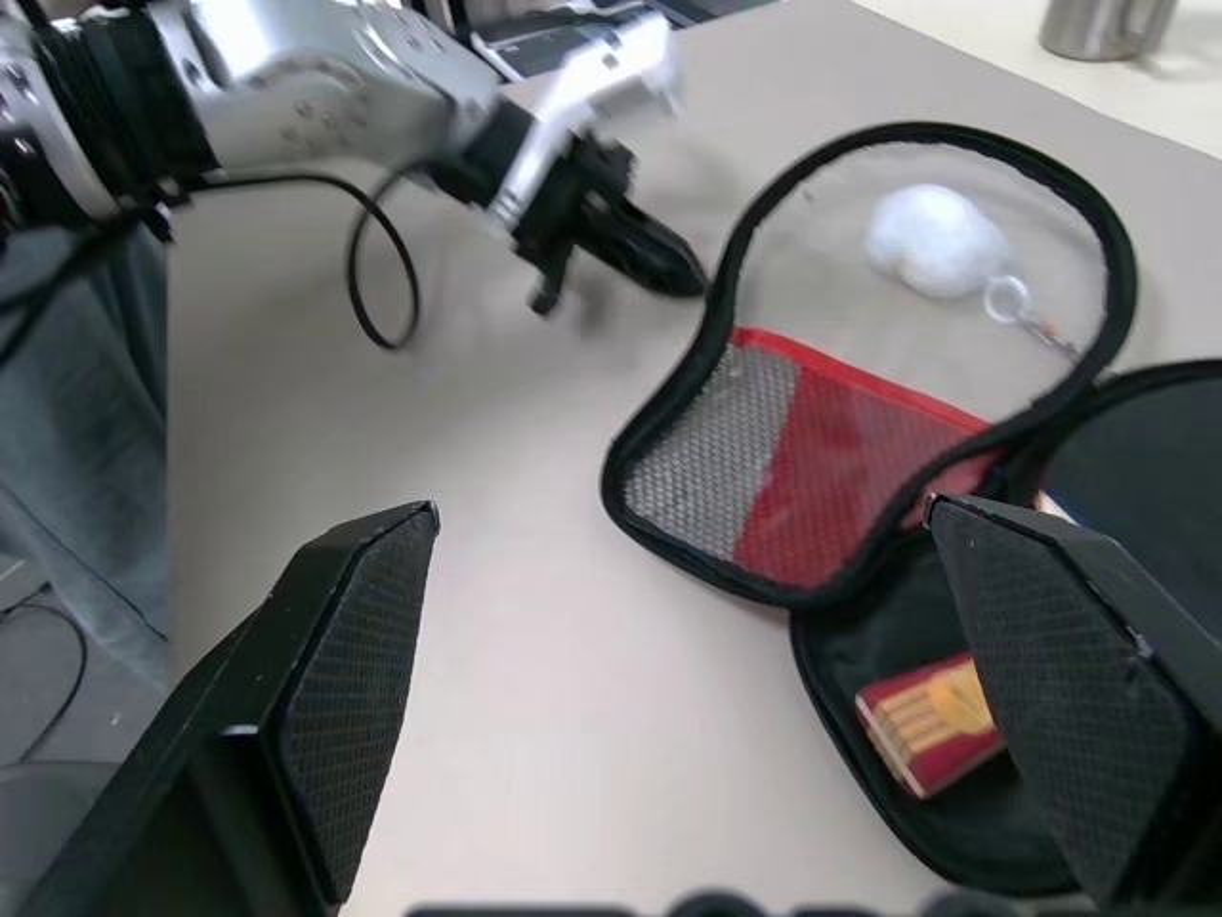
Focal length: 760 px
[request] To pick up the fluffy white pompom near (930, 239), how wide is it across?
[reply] 6.4 cm
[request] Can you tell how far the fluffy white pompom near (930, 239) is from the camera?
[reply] 35.6 cm
